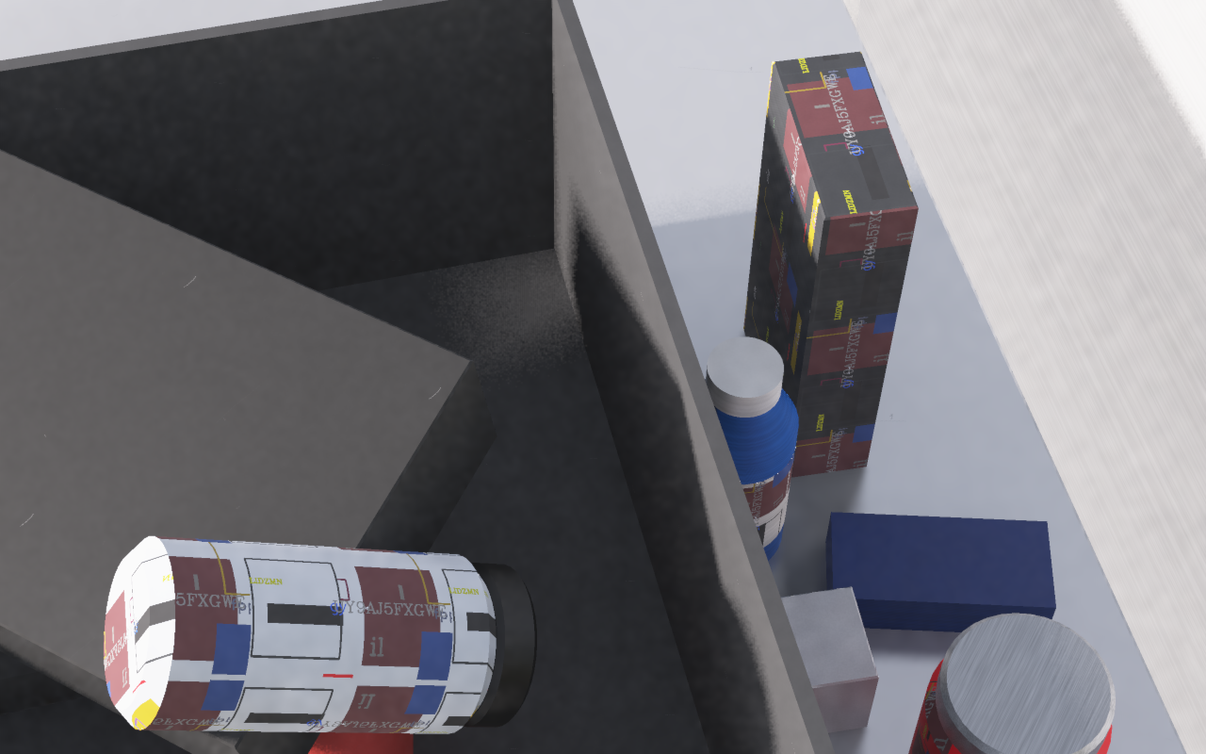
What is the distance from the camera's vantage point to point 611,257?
82.3cm

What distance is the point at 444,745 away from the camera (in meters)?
0.813

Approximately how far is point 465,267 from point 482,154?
7.4cm

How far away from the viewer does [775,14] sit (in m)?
1.079

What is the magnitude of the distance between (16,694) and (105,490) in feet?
0.424

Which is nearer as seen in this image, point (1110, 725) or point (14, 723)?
point (1110, 725)

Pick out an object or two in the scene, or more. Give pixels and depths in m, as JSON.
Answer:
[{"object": "jar", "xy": [315, 639], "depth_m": 0.635}, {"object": "box", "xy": [829, 253], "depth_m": 0.777}]

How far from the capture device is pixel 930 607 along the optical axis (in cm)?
83.6

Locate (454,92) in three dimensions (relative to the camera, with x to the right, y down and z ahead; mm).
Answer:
(-64, -123, 876)

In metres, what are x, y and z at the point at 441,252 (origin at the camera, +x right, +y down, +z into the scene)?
(-0.076, -0.059, 0.956)

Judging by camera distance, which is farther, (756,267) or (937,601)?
(756,267)

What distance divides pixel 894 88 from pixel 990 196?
0.205 meters

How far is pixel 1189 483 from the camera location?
1237 millimetres

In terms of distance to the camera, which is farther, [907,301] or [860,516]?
[907,301]

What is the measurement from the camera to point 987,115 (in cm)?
145.8

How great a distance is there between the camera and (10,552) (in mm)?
684

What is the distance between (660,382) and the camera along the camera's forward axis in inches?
30.18

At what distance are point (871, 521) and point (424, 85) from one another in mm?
266
